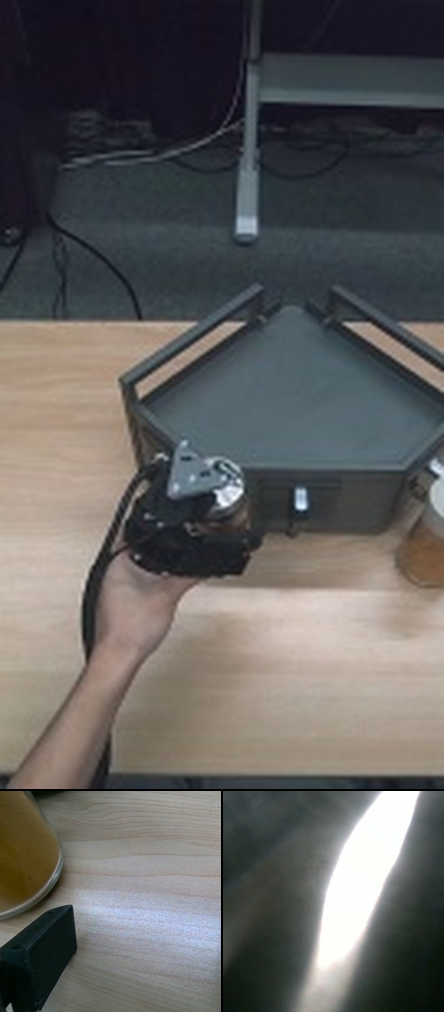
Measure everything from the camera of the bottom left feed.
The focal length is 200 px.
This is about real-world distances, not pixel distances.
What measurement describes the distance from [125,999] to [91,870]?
3.66 inches

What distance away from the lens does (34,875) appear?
0.435 feet

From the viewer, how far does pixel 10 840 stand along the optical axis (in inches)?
4.52

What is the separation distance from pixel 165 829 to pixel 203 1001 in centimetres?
13.4

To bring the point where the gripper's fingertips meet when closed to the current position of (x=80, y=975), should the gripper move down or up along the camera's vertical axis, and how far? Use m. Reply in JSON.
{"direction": "down", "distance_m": 0.034}

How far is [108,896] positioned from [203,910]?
0.067 metres

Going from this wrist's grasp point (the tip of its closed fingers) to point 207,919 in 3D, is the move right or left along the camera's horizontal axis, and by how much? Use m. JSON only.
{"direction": "right", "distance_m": 0.037}

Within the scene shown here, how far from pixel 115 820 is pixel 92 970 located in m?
0.128

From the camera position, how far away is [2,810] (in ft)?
0.350

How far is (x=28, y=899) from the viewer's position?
0.454ft

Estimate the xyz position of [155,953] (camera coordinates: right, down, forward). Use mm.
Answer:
(27, 32, 119)

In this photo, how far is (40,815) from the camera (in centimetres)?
13.1

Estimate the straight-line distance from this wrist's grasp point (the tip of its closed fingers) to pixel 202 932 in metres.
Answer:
0.036

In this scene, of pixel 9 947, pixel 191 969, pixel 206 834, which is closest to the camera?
pixel 9 947

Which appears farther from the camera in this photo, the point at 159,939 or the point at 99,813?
the point at 99,813

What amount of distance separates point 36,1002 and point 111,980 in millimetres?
56

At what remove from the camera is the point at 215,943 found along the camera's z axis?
0.115m

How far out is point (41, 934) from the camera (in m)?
0.072

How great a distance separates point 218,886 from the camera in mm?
133

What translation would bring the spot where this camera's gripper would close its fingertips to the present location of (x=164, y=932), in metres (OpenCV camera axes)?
(0.008, 0.013, 0.014)

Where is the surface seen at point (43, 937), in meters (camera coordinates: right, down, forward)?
(-0.022, 0.012, 0.072)

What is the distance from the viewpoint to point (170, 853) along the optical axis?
153mm

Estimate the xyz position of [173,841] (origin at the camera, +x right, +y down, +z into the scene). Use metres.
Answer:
(0.052, -0.049, 0.159)

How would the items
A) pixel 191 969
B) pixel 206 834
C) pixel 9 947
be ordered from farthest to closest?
pixel 206 834 → pixel 191 969 → pixel 9 947

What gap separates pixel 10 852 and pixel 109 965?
8.3 cm

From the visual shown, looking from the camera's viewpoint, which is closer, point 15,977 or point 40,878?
point 15,977

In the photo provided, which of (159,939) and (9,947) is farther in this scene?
(159,939)
